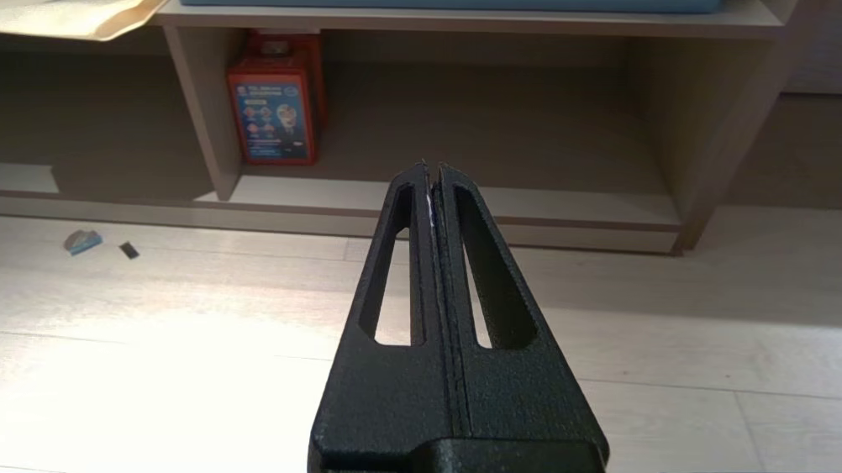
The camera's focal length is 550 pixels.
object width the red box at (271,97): 139 mm
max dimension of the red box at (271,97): 196 mm
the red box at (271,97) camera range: 939 mm
